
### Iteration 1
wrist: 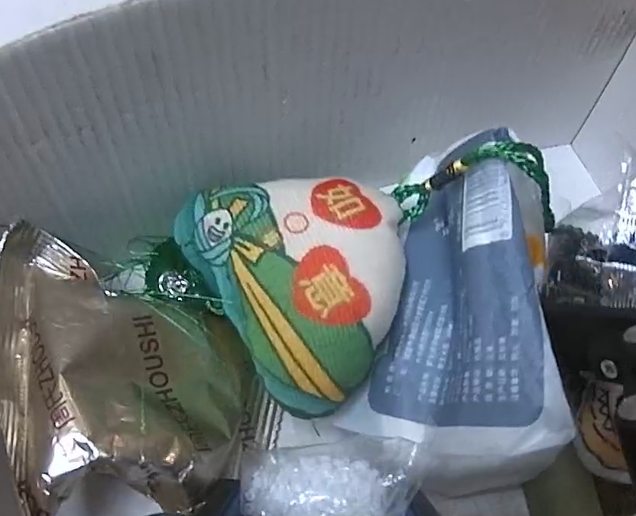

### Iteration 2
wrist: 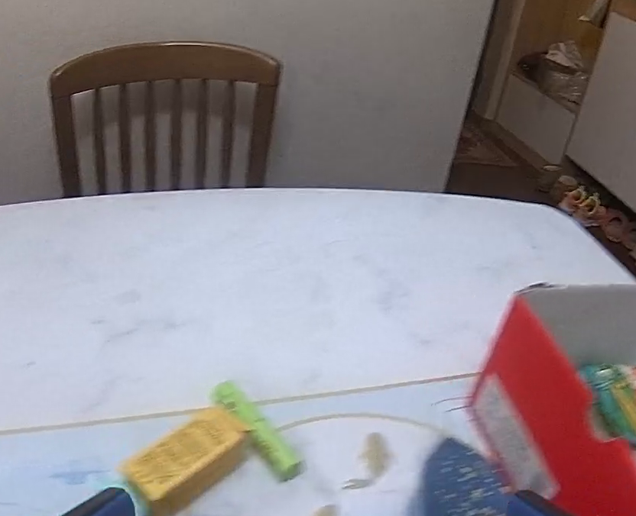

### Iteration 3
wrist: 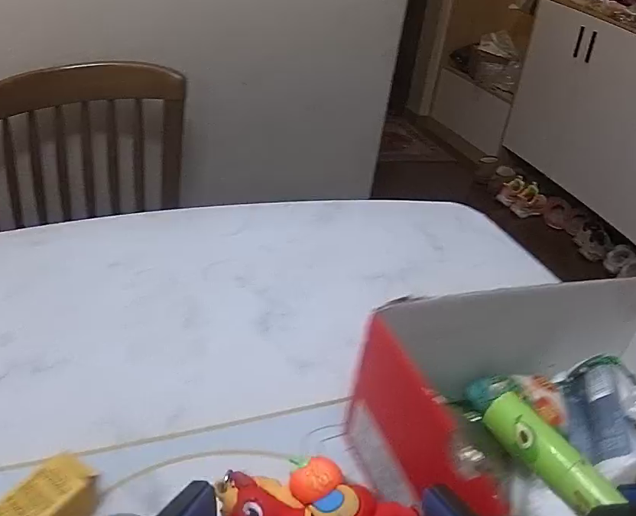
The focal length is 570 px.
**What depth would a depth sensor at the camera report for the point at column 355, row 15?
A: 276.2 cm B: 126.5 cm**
B

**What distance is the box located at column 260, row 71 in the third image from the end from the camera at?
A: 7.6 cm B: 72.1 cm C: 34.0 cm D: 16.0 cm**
D

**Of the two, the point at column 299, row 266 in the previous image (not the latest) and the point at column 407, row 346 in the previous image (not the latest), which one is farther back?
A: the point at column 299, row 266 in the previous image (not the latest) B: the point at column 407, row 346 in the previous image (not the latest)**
A

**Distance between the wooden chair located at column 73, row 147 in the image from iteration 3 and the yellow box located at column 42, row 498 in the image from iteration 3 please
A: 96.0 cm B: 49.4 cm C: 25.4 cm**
A

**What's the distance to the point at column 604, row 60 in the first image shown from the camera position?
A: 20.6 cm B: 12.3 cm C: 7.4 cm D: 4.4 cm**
A

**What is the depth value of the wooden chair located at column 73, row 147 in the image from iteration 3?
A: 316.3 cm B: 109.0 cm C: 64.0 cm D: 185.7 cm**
B

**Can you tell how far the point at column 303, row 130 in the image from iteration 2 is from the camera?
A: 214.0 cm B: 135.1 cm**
B

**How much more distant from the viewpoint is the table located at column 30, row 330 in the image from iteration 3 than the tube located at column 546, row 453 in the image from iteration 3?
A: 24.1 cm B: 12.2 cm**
A

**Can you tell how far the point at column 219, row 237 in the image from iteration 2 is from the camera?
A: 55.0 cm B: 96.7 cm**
A

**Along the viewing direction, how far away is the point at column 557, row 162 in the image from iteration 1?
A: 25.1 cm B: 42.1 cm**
A

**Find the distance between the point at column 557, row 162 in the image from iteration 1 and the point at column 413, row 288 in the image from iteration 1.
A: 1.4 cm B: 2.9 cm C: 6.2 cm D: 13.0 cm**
D

